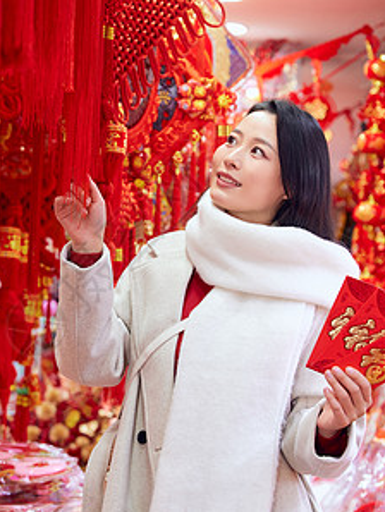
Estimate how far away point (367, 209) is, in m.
4.04
